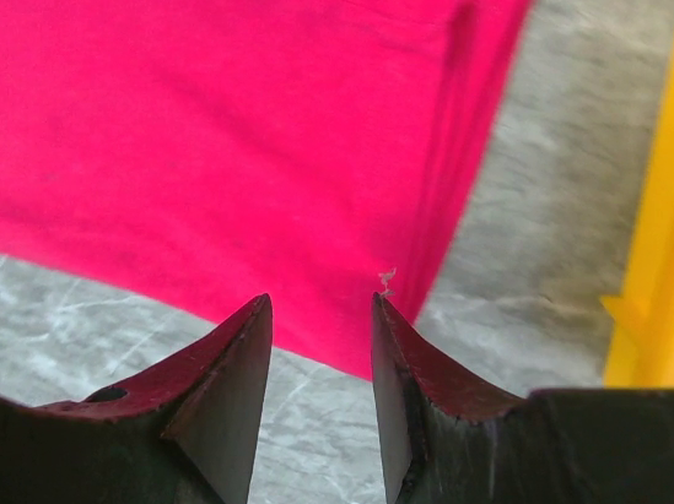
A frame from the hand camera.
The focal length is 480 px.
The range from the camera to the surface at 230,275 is 8.2in.
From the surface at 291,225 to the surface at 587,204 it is 4.5in.
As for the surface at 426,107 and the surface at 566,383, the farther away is the surface at 566,383.
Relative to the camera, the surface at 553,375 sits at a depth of 8.2in.
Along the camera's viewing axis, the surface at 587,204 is 7.1in out.
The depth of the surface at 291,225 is 7.7in.
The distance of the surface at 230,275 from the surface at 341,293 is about 1.9in.
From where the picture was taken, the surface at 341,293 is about 8.0in away.
